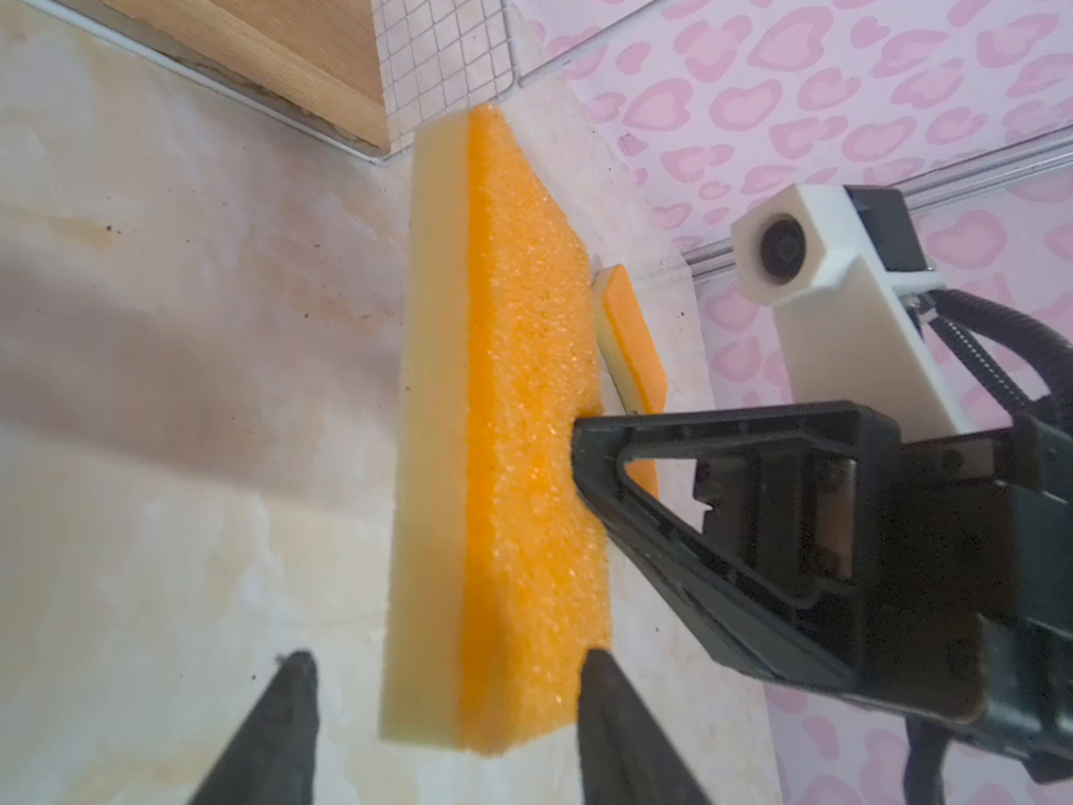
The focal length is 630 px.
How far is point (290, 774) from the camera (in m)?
0.075
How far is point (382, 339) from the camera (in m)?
0.272
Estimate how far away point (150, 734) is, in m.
0.158
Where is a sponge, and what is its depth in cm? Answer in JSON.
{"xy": [496, 590], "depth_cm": 10.9}
